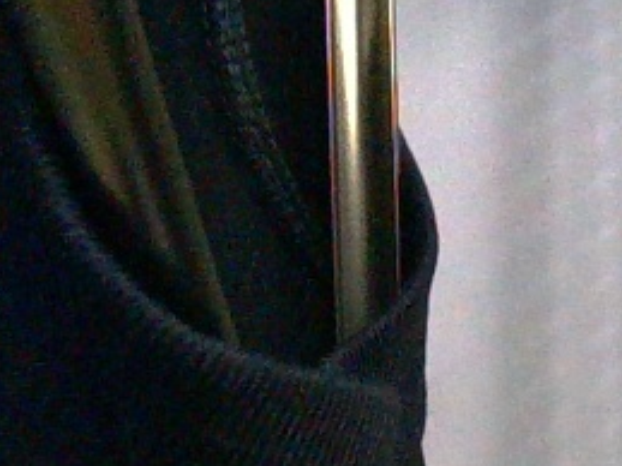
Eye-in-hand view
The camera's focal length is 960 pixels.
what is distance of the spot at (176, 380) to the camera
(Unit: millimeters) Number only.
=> 81
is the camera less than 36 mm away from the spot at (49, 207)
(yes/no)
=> no
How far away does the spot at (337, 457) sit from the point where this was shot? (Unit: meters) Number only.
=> 0.084
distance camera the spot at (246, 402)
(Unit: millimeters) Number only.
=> 80
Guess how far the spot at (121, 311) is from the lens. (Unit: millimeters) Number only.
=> 83
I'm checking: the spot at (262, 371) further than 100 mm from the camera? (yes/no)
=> no
